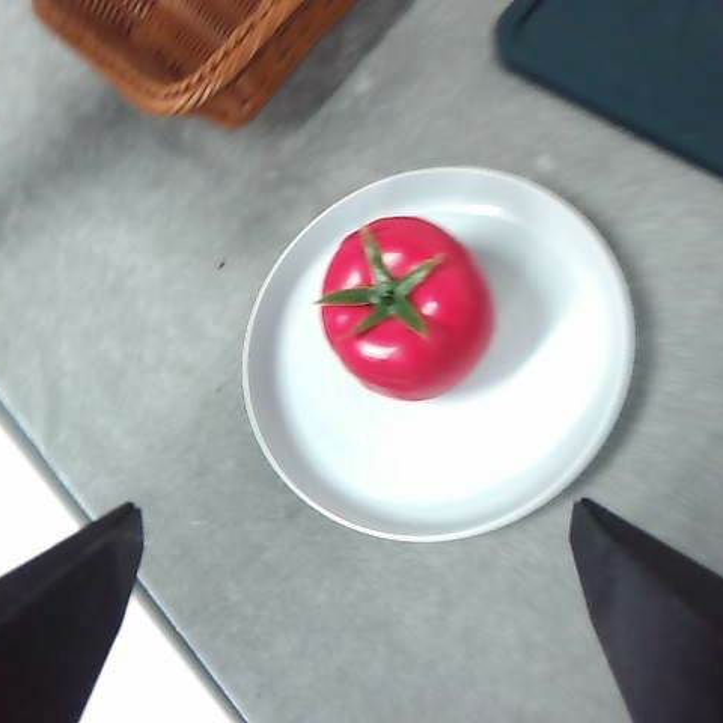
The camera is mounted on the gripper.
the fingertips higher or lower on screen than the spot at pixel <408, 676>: higher
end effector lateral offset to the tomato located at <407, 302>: 20 mm right
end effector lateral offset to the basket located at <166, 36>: 131 mm left
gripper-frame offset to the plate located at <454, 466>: 44 mm right; 87 mm down; 169 mm forward
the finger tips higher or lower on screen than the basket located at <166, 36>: lower
